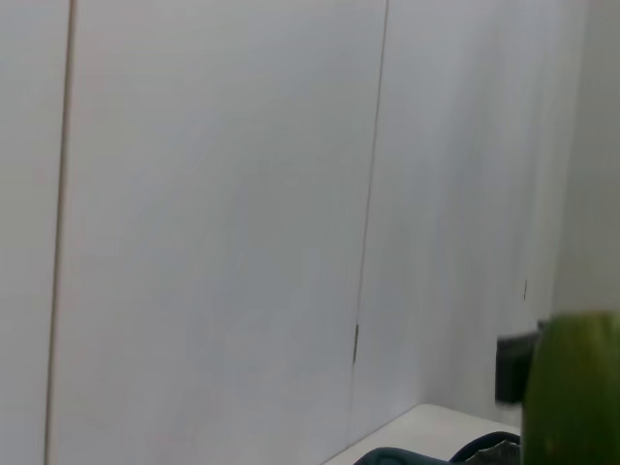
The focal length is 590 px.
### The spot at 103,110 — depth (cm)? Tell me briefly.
Approximately 35.2 cm.

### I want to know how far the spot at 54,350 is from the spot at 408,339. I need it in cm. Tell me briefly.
Somewhere around 52.9 cm.

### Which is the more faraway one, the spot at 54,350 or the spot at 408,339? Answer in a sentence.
The spot at 408,339 sits farther back.

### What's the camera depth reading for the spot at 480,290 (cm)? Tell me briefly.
Around 101.5 cm.

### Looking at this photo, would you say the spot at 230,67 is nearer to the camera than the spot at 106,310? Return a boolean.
false

